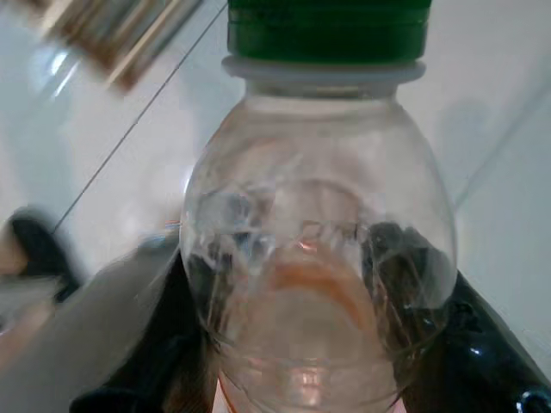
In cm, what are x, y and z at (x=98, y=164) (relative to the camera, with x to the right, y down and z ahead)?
(-29.4, -6.3, 56.6)

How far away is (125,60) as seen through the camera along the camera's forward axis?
53.4cm

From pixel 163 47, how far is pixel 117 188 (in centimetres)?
23.7

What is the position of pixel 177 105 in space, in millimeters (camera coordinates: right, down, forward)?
(-163, -159, 563)

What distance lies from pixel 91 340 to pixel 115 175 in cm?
54.6

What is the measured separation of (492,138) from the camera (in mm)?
610

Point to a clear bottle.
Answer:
(314, 232)

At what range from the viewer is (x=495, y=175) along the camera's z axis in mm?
616

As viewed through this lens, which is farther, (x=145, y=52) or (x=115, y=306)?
(x=145, y=52)

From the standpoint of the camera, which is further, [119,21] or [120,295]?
[119,21]

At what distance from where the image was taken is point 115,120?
0.56 metres

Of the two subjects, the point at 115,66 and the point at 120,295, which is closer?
the point at 120,295

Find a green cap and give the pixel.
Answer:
(326, 25)

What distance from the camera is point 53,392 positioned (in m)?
0.07

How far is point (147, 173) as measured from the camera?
575 millimetres

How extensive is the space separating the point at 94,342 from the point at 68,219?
1.888ft

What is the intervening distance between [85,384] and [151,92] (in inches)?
21.84

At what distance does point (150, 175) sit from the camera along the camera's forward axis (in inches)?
22.65

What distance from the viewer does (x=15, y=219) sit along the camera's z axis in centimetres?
54.6
